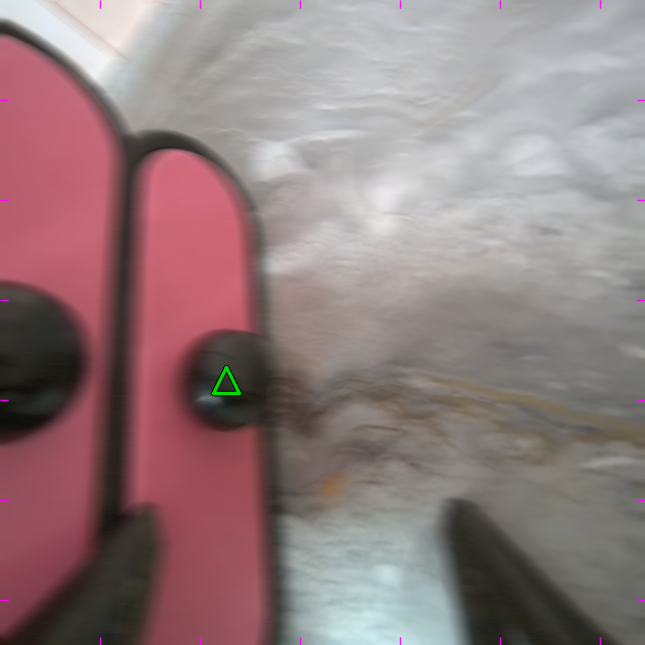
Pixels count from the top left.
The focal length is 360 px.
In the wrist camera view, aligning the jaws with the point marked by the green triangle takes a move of 2.6 centimeters to the left and 2.2 centimeters up.
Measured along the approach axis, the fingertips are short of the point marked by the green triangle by 2.8 centimeters.
